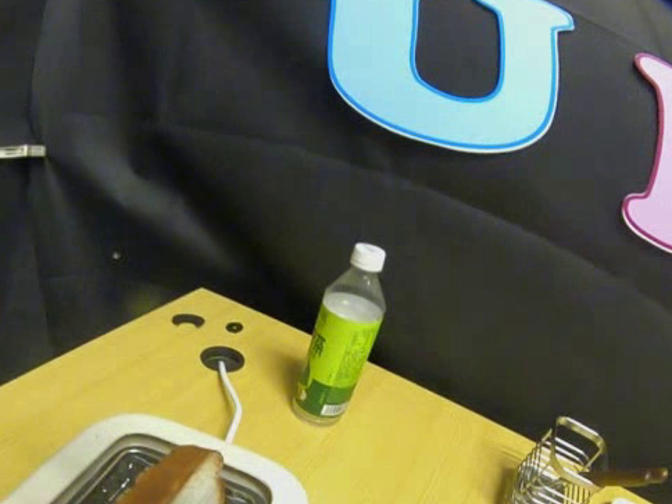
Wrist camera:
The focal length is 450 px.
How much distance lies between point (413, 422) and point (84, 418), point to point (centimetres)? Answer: 37.2
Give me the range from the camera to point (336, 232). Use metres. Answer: 0.635
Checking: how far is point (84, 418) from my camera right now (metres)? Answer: 0.363
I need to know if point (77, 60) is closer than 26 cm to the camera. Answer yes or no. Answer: No
